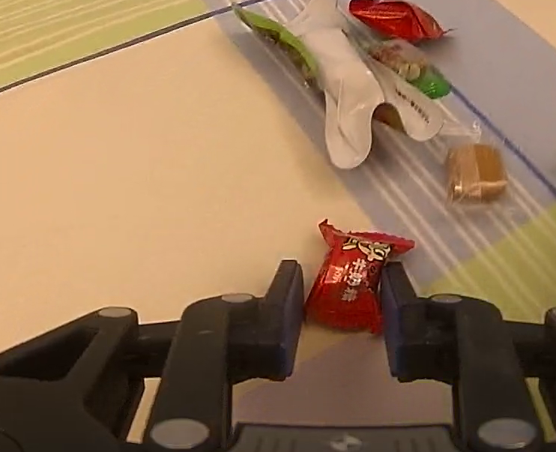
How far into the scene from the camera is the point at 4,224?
193mm

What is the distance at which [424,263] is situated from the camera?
0.186m

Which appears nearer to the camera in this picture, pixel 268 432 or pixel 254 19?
pixel 268 432

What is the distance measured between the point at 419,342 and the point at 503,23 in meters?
0.232

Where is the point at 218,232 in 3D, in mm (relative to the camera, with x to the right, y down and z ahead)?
(-21, 3, 194)

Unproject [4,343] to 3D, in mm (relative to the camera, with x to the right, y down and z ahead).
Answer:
(-90, 41, 166)

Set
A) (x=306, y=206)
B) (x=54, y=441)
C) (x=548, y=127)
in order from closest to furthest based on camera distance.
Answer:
(x=54, y=441), (x=306, y=206), (x=548, y=127)

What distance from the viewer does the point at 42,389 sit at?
72 mm

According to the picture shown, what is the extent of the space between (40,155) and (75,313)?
74mm

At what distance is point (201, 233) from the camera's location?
0.193 metres

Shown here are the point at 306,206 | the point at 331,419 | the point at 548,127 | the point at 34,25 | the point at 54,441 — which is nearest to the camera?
the point at 54,441

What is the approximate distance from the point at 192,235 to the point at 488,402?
0.452ft

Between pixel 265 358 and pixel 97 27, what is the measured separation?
0.221m

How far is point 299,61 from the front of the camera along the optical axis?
8.92 inches

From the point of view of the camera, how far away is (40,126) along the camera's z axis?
222mm

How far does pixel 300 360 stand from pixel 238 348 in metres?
0.069

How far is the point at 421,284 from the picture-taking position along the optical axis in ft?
0.593

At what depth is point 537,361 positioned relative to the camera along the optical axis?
9.4cm

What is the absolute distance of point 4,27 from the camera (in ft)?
0.865

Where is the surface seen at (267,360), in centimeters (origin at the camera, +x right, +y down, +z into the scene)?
(-0.2, 2.5, 10.2)

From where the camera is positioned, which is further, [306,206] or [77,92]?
[77,92]

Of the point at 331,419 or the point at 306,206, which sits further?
the point at 306,206

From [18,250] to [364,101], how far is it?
13.7cm
